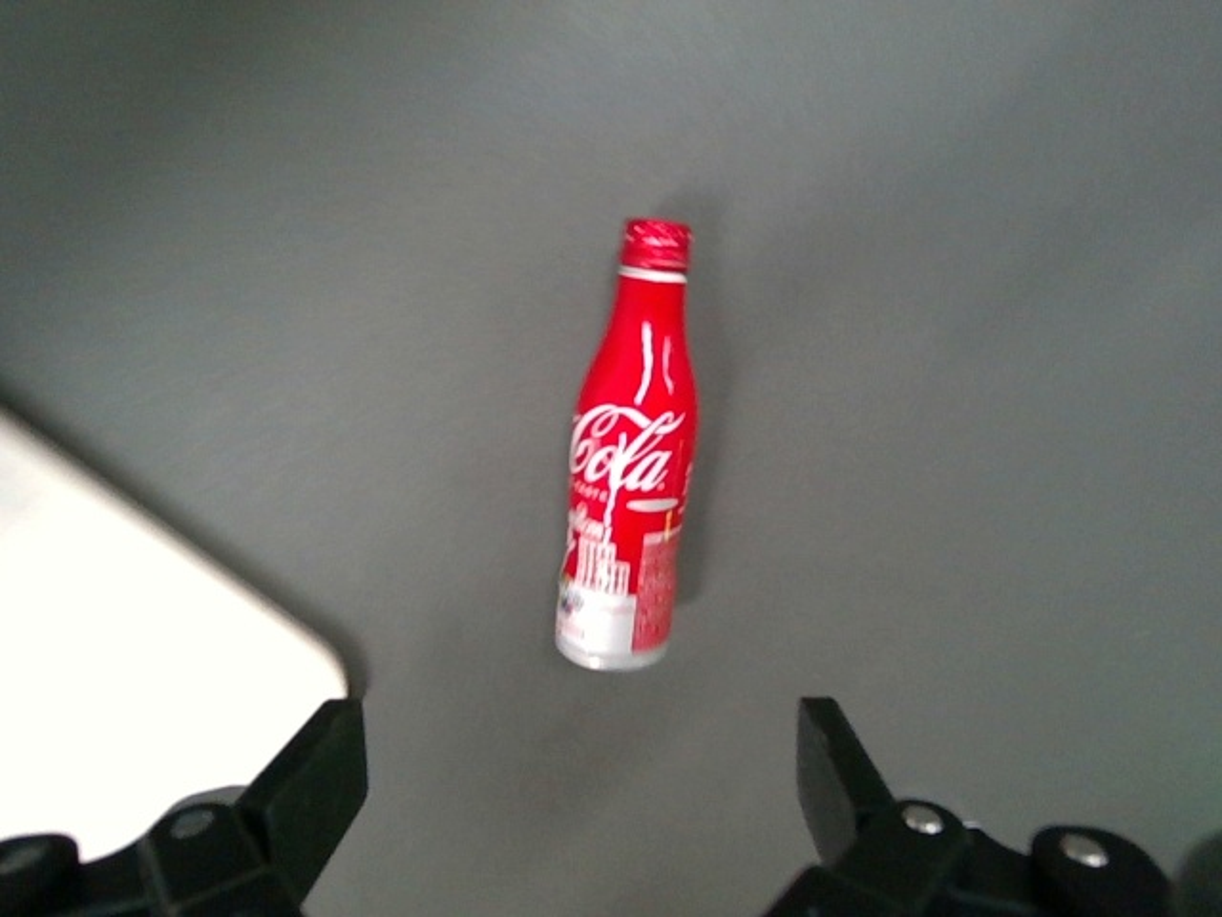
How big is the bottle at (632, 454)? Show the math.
True size ≈ 17.6 cm
Opposite edges: (610, 672), (656, 219)
Size in pixels = √((656 − 610)² + (672 − 219)²) = 455 px
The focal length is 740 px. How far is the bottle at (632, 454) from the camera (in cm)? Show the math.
Distance = focal length × true size ÷ size in pixels = 740 × 17.6 ÷ 455 = 28.6 cm
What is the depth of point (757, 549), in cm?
35.2
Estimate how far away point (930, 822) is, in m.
0.094
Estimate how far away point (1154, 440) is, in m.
0.347
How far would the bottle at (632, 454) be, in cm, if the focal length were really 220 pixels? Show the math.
Distance = focal length × true size ÷ size in pixels = 220 × 17.6 ÷ 455 = 8.5 cm
